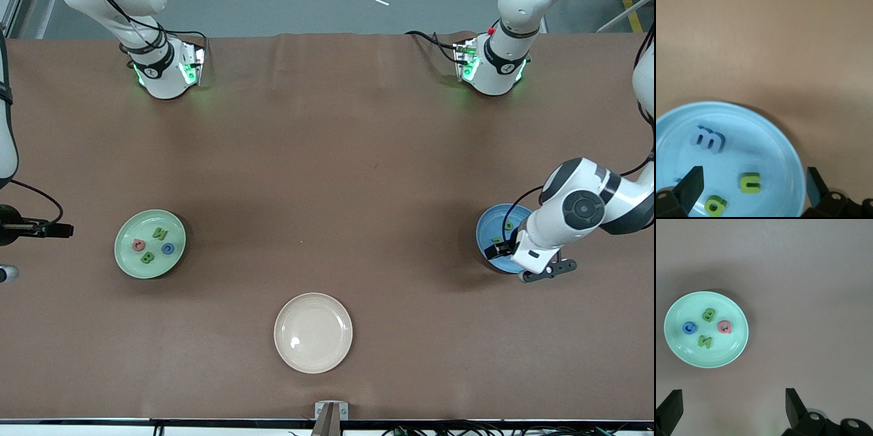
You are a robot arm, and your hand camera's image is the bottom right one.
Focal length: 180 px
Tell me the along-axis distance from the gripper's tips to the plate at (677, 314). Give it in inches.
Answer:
10.2 in
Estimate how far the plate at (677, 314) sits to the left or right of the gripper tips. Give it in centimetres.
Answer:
left 14.8 cm
